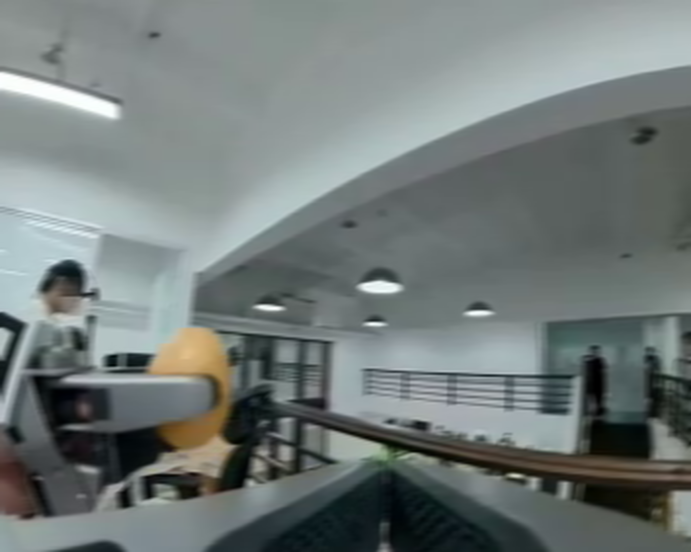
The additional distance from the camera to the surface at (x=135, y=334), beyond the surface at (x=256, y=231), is 119 centimeters.
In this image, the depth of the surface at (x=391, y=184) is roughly 149 centimeters.
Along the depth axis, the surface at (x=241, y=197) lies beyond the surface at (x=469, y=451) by 201 centimeters.
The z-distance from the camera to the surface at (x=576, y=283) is 445 centimeters.
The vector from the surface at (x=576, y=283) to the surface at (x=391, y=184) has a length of 500 centimeters.
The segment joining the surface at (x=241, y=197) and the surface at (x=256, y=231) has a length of 75 centimeters.
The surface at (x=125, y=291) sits 337 centimeters from the camera.
